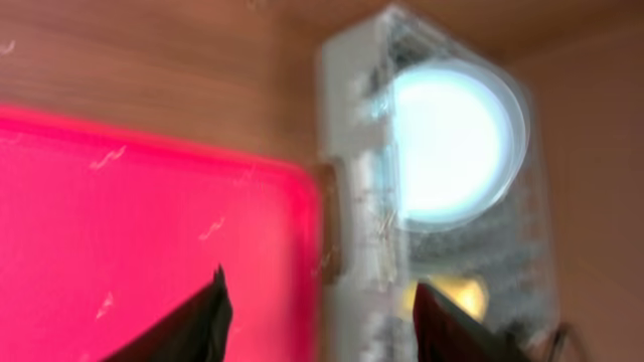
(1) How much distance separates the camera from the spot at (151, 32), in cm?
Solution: 31 cm
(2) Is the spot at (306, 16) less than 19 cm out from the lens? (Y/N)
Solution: N
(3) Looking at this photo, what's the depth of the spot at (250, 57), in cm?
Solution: 37 cm
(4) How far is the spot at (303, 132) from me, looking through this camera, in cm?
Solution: 40 cm
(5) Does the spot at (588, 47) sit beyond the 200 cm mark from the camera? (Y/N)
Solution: N
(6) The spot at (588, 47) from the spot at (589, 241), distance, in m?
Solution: 0.44 m
